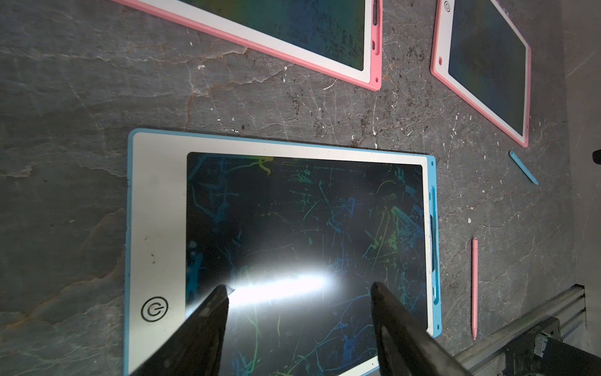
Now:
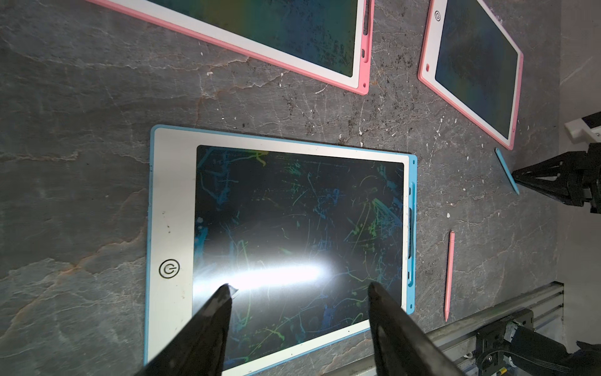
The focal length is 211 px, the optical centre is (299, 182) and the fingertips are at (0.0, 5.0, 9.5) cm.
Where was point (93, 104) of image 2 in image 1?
[53, 104]
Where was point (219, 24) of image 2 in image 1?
[212, 9]
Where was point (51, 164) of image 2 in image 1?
out of view
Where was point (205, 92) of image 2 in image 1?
[196, 89]
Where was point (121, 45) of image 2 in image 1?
[90, 33]
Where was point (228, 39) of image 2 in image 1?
[222, 26]
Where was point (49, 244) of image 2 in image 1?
out of view
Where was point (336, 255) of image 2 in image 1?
[355, 275]
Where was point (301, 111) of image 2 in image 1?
[309, 109]
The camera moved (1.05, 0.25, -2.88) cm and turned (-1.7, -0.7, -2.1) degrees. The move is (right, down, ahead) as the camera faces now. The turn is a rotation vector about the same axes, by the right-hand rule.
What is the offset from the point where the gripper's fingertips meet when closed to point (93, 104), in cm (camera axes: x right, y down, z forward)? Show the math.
In image 1: (53, 104)
Lens distortion: small
With the camera's turn undone = (53, 104) rotated by (1.7, 0.7, 2.1) degrees = (59, 89)
Disparity in x = 59 - 93 = -34 px
Pixels from centre = 59 - 299 = -240 px
Depth = (focal length * move right - pixels from centre * move ahead) / disparity = (211 * 1.05 - (-240) * (-2.88)) / (-34) = (221.55 - 691.2) / (-34) = -469.65 / (-34) = 13.8 cm
Right of the camera ~ -13.6 cm
Down from the camera ~ -4.8 cm
From the fingertips = (right, down, depth) - fingertips = (-13.6, -4.8, 13.8) - (0.0, 5.0, 9.5) = (-13.6, -9.8, 4.3) cm
Between the fingers? no
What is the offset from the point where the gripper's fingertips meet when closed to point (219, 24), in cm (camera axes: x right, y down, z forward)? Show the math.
In image 1: (212, 9)
Lens distortion: small
With the camera's turn undone = (212, 9) rotated by (1.7, 0.7, 2.1) degrees = (219, -4)
Disparity in y = -4 - 24 = -28 px
Pixels from centre = -4 - 182 = -186 px
Depth = (focal length * move down - pixels from centre * move ahead) / disparity = (211 * 0.25 - (-186) * (-2.88)) / (-28) = (52.75 - 535.68) / (-28) = -482.93 / (-28) = 17.2 cm
Right of the camera ~ -6.5 cm
Down from the camera ~ -12.1 cm
From the fingertips = (right, down, depth) - fingertips = (-6.5, -12.1, 17.2) - (0.0, 5.0, 9.5) = (-6.5, -17.1, 7.7) cm
Between the fingers? no
